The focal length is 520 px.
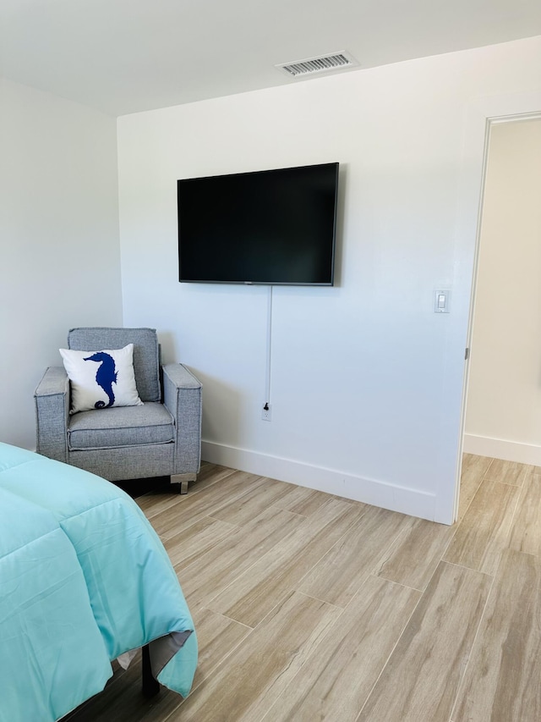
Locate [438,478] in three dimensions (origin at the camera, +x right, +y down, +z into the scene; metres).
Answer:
(0.93, 0.65, 2.87)

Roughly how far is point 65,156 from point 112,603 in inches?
122

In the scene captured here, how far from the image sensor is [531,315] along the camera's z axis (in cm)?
373

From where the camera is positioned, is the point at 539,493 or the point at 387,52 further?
the point at 539,493

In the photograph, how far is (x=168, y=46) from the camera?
258 centimetres

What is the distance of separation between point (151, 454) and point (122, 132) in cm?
241

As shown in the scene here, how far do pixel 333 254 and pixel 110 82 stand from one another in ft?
5.58

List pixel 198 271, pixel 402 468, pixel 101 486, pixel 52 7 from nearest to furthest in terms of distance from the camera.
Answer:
pixel 101 486 → pixel 52 7 → pixel 402 468 → pixel 198 271

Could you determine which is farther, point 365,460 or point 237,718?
point 365,460

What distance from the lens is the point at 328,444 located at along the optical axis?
322cm

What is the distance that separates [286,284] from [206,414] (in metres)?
1.16

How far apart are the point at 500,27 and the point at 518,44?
20 cm

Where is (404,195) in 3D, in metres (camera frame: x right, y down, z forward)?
(0.72, -0.89, 2.79)

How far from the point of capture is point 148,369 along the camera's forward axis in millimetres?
3562

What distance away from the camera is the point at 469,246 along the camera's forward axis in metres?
2.64

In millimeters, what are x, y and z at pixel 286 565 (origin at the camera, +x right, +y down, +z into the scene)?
(73, 958, 2428)

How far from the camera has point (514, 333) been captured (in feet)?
12.5

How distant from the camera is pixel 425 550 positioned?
8.46 feet

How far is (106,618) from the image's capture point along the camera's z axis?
1.41 m

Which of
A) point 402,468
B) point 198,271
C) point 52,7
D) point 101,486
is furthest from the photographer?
point 198,271

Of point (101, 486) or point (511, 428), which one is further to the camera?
point (511, 428)

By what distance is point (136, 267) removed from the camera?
12.9 ft

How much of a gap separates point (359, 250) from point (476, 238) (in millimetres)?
629
